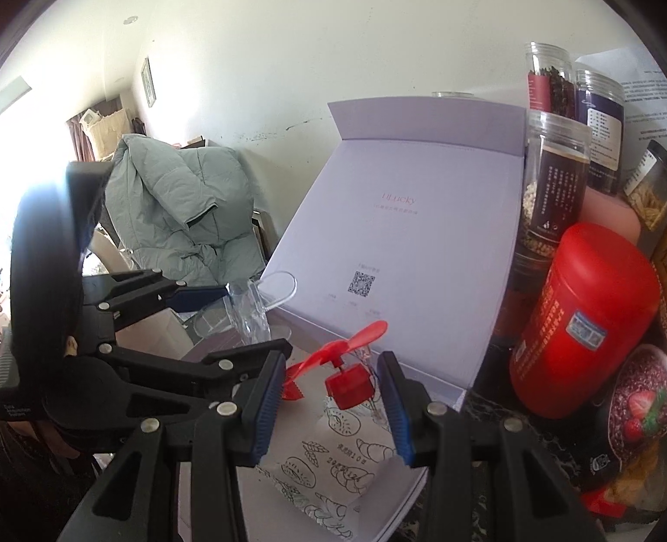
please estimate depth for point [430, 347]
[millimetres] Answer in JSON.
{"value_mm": 176}

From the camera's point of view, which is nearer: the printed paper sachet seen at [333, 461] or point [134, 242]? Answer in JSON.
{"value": "printed paper sachet seen at [333, 461]"}

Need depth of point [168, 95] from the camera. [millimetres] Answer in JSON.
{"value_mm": 1044}

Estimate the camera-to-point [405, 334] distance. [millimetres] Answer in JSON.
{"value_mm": 188}

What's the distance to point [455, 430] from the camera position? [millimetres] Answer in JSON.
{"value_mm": 61}

